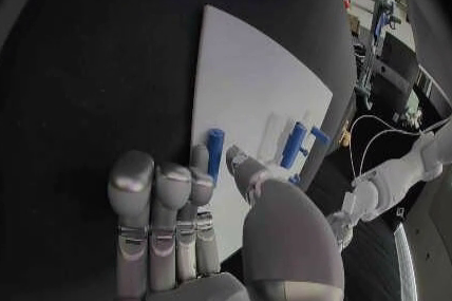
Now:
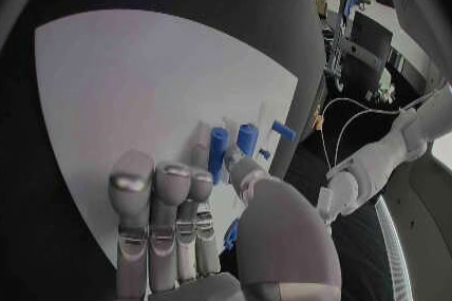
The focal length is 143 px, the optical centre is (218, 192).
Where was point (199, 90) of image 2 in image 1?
[275, 91]
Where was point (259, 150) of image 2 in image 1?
[299, 148]
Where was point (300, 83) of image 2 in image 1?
[334, 97]
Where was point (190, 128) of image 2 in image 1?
[266, 116]
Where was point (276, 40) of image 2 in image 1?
[320, 62]
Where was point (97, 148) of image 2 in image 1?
[217, 108]
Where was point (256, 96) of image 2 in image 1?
[304, 103]
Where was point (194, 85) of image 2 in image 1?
[274, 87]
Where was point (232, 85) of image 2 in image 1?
[292, 92]
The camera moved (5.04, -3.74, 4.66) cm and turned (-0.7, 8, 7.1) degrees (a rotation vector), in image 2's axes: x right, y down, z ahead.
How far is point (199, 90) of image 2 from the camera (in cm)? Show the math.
Same point in image 1: (275, 91)
Lens distortion: too large to triangulate
Estimated depth ~ 10.7 cm
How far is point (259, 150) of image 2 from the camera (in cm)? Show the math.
Same point in image 1: (299, 148)
Lens distortion: too large to triangulate
Estimated depth ~ 24.2 cm
